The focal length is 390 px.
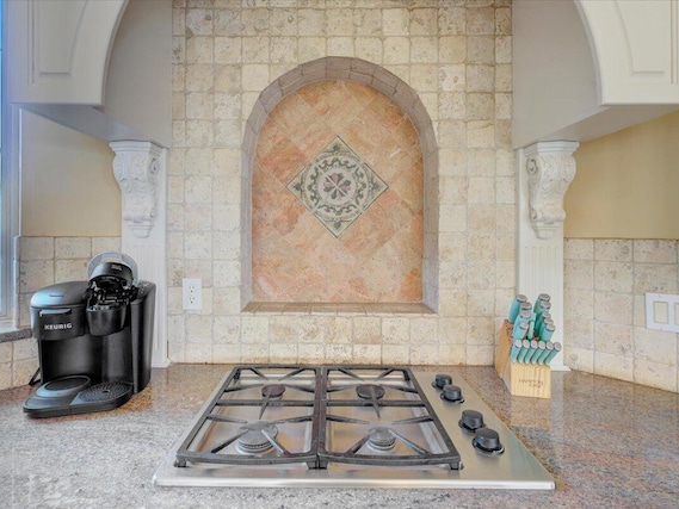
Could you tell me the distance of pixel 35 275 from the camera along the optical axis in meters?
1.28

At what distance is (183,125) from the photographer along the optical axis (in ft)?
4.64

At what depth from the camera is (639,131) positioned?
1286mm

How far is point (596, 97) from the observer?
40.0 inches

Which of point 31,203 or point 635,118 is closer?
point 635,118

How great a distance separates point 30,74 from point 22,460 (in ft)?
2.92

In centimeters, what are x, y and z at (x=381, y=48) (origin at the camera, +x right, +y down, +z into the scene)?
(15, -76, 144)

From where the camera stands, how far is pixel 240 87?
1.43 metres

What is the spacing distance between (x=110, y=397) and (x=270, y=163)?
1055 mm

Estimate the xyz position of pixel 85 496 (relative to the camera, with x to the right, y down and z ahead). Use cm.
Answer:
(-47, 44, 69)

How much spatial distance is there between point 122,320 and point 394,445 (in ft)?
2.63

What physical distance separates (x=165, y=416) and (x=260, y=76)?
3.87 ft

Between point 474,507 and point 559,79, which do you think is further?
point 559,79

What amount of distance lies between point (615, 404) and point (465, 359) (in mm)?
443

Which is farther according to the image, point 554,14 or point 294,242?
point 294,242

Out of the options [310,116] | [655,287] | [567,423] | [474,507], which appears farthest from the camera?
[310,116]

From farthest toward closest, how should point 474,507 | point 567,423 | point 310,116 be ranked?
point 310,116 > point 567,423 > point 474,507

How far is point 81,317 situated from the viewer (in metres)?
1.04

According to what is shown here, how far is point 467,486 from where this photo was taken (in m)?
0.75

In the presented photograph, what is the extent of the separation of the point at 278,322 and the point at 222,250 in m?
0.34

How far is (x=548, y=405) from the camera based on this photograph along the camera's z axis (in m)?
1.12

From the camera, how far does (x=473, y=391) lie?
3.90ft

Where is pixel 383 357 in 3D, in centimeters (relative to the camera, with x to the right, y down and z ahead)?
(16, 38, 143)
